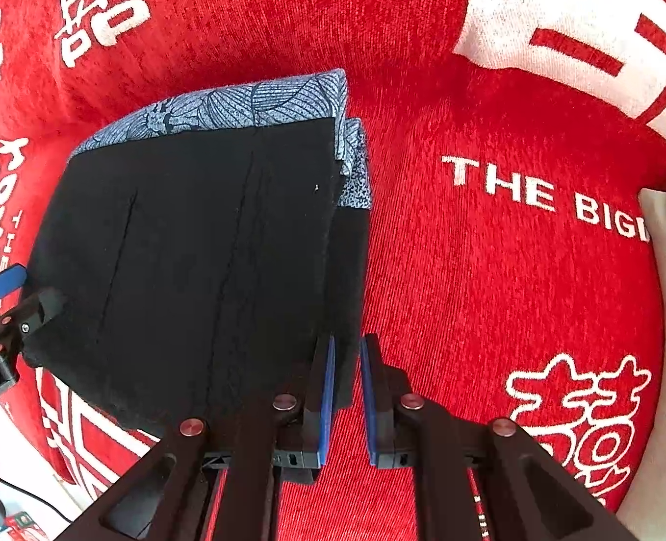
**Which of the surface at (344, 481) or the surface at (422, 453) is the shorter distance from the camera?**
surface at (422, 453)

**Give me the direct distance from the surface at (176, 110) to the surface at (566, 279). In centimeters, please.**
26

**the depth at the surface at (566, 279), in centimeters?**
16

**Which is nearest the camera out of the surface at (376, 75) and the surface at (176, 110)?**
surface at (176, 110)

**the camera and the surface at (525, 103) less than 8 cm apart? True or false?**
false

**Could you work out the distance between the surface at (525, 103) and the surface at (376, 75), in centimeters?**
10

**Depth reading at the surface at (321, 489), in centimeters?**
15

